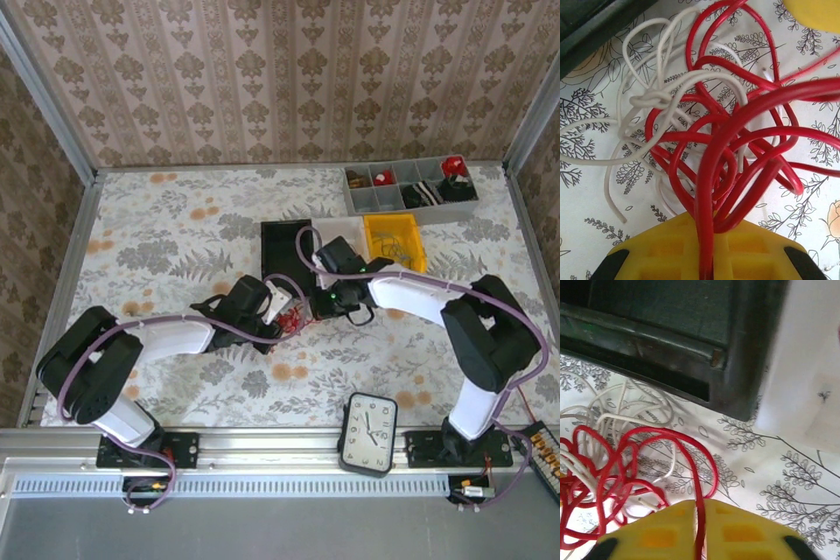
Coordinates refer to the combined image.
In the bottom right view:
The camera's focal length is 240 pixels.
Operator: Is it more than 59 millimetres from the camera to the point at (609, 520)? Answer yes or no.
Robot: yes
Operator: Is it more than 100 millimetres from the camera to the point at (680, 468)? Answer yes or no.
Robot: yes
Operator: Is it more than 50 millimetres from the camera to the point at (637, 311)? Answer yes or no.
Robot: yes
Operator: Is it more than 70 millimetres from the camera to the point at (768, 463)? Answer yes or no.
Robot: yes
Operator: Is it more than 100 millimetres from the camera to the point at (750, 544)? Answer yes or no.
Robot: no
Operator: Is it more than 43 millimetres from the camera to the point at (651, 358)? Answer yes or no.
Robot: yes
